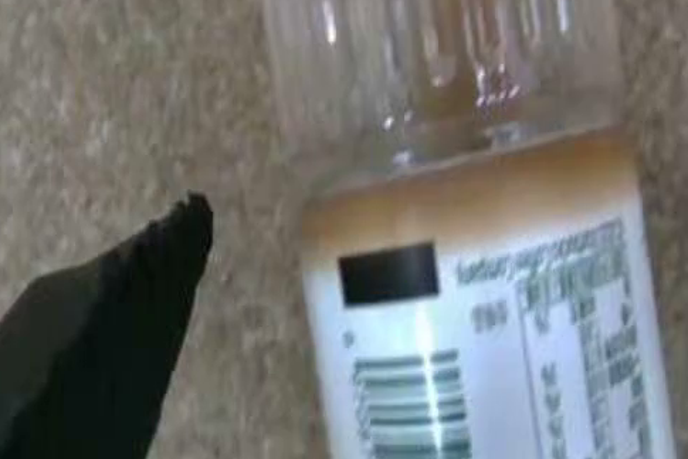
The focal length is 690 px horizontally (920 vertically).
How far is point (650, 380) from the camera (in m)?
0.10
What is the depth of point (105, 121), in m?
0.16
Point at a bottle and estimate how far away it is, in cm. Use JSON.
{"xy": [535, 419], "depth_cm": 8.8}
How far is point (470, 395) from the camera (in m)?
0.09
